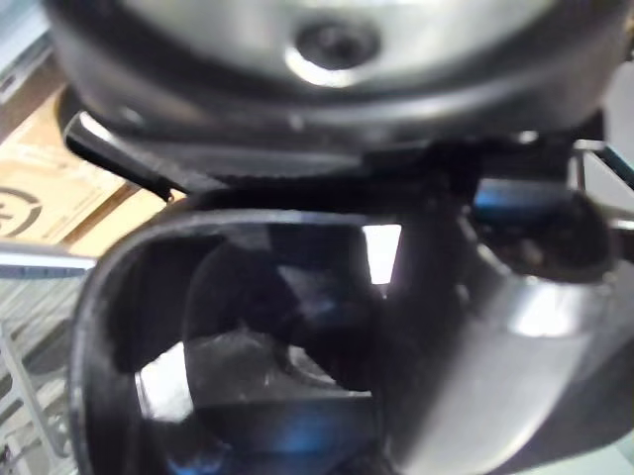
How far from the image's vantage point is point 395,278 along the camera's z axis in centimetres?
6.8

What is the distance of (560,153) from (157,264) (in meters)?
0.108

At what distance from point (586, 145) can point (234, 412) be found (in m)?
0.132

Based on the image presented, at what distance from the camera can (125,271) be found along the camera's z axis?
0.285ft

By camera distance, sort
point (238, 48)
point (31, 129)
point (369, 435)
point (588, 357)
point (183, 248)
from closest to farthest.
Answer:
point (238, 48), point (183, 248), point (369, 435), point (588, 357), point (31, 129)

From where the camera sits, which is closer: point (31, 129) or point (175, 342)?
point (175, 342)

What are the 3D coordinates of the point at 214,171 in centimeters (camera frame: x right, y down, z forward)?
(-2.4, -1.7, 6.1)

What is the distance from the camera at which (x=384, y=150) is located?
50 millimetres

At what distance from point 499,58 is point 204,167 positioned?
53 millimetres

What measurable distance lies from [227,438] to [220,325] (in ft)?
0.162

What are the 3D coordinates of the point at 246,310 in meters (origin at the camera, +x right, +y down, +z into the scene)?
(-0.030, 0.020, 0.105)

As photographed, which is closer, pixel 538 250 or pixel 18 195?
pixel 538 250

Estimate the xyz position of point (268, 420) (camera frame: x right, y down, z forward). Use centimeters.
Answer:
(-2.4, 6.5, 11.6)

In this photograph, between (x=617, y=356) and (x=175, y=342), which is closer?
(x=175, y=342)

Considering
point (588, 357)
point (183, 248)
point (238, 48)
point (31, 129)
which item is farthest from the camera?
point (31, 129)

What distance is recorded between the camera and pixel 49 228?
38.5cm

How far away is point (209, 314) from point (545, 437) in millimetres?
173

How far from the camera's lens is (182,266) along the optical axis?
99 millimetres

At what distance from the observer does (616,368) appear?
0.479 ft

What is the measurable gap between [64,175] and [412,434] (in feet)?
1.493

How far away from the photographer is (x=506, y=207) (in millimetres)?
52

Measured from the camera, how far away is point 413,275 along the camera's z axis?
6.1cm

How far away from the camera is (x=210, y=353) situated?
11.0 cm
